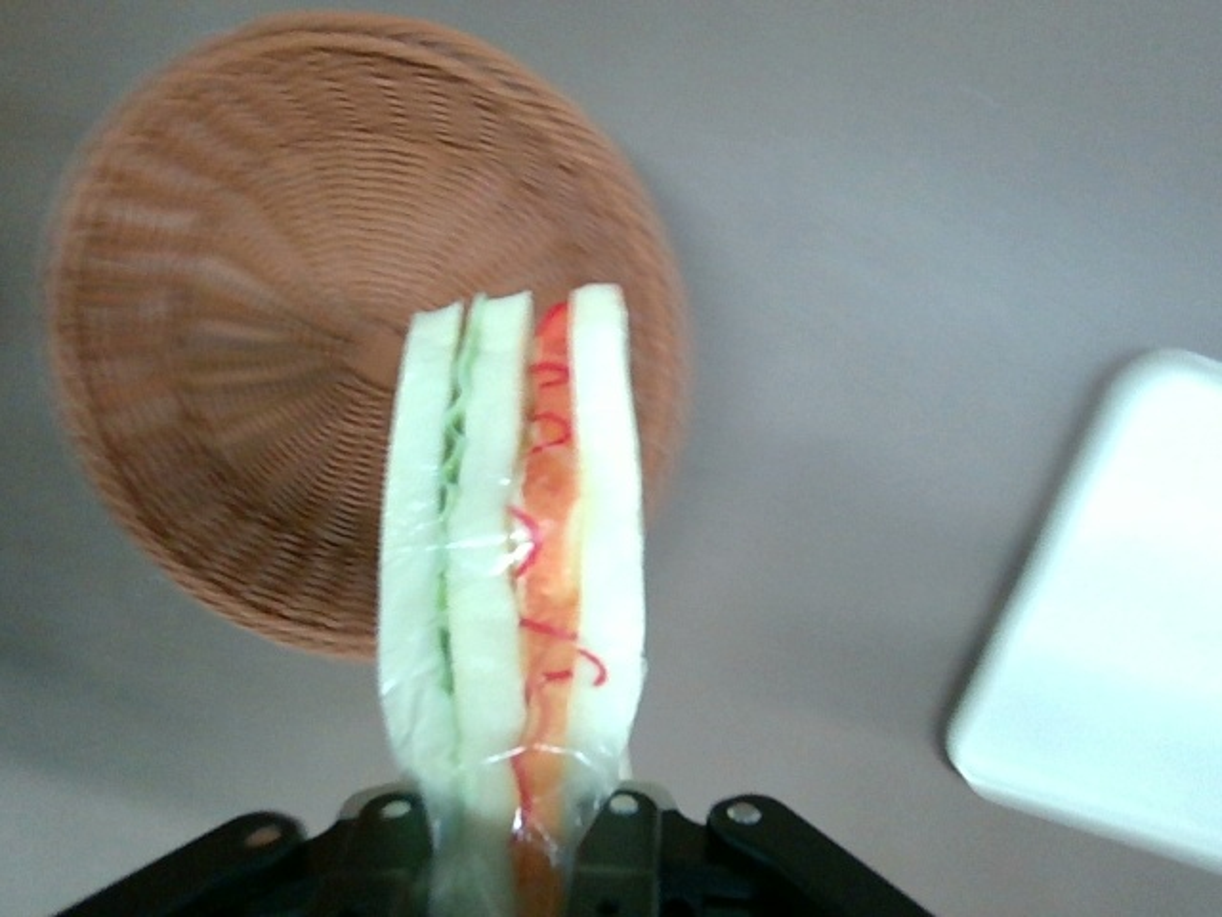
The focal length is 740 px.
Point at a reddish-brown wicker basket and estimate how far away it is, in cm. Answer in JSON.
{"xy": [325, 176], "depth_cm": 35.9}
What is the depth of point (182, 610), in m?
0.427
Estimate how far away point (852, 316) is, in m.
0.385
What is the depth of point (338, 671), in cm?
43.5
